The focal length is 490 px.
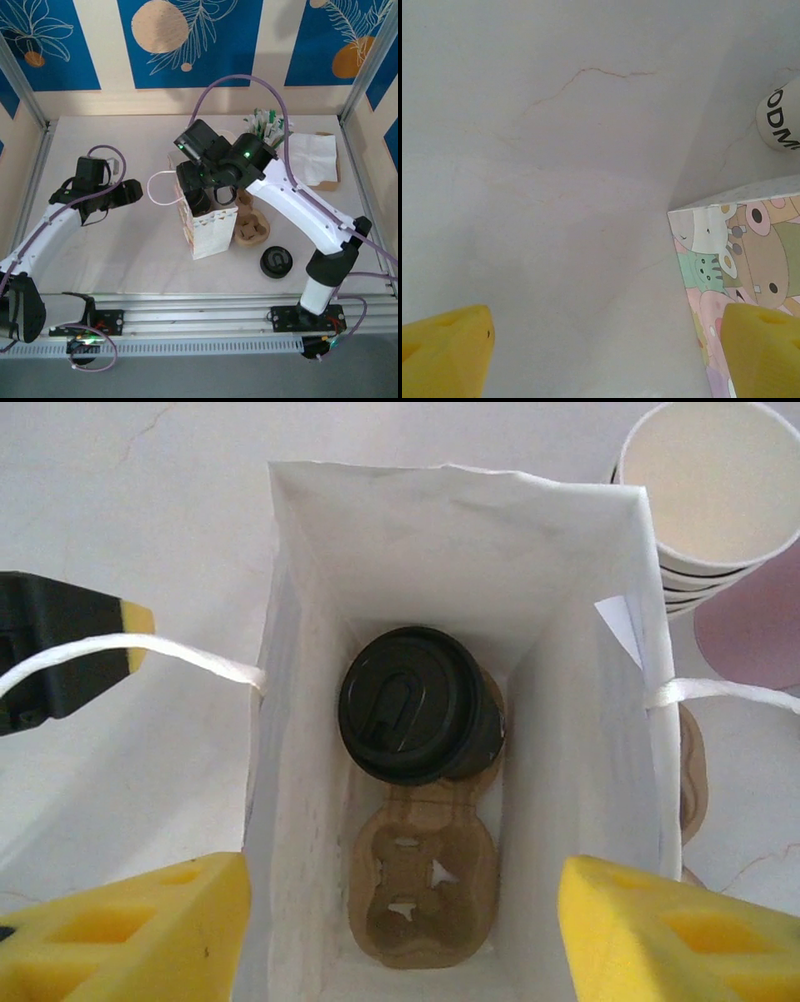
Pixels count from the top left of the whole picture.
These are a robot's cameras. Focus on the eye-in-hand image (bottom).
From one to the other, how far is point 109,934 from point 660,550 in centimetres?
24.2

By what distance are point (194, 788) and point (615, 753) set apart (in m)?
0.34

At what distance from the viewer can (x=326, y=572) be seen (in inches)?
8.41

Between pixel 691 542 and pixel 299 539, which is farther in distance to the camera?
pixel 691 542

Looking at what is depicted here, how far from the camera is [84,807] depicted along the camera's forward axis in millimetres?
404

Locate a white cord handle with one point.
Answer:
[187, 659]

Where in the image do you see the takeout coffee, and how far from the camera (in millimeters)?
[410, 704], 260 millimeters

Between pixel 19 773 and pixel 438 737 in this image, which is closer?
pixel 438 737

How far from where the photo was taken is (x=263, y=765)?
15.0 cm

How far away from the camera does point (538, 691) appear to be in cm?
26.6

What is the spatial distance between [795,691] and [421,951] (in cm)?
35.1

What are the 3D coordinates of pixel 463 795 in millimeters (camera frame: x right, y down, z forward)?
(47, 67, 350)

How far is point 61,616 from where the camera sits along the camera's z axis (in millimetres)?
199

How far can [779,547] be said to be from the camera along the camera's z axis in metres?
0.21

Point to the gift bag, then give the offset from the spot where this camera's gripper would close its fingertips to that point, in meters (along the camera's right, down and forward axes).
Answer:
(376, 540), offset (-0.010, -0.096, 0.095)

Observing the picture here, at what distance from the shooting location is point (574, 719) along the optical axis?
202 millimetres

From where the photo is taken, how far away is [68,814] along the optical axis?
0.40 metres

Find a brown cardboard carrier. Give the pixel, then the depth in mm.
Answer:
(412,894), 362 mm

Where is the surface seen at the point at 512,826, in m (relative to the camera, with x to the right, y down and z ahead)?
(0.077, 0.083, 0.328)

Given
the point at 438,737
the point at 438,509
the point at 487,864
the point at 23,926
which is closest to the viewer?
the point at 23,926

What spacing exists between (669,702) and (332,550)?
0.13 meters
